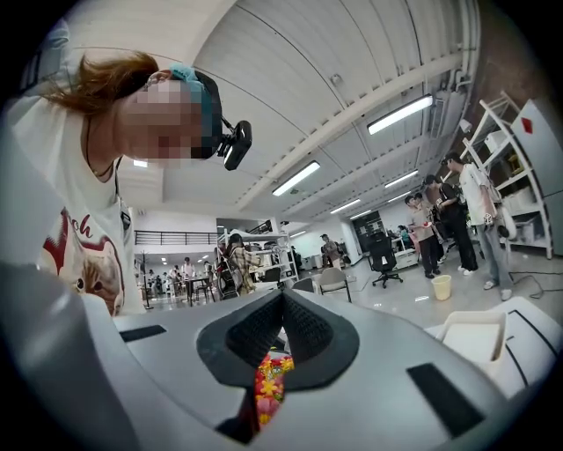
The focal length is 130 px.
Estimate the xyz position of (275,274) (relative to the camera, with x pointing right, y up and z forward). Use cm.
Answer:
(-16.8, -104.6, 268.3)

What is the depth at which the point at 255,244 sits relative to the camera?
3544mm

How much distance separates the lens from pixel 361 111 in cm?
142.3

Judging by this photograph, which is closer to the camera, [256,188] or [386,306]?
[386,306]

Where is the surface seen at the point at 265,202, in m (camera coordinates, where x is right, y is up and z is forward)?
(-0.578, 0.692, 4.074)

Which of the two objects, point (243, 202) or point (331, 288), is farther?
point (243, 202)

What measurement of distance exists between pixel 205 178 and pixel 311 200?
322.4 cm

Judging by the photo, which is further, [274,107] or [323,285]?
[323,285]

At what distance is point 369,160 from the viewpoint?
2.96m

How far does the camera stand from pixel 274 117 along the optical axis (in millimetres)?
1608

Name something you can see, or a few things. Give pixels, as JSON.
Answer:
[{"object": "tray", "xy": [475, 337]}]

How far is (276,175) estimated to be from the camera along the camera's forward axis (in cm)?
263.8

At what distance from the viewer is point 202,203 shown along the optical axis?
325.2 centimetres

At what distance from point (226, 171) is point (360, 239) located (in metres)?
5.71

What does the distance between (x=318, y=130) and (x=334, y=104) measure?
50.5 centimetres

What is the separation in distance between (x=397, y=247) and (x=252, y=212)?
5.46m

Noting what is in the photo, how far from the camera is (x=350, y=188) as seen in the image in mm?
4435

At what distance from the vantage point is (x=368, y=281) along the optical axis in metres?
2.96
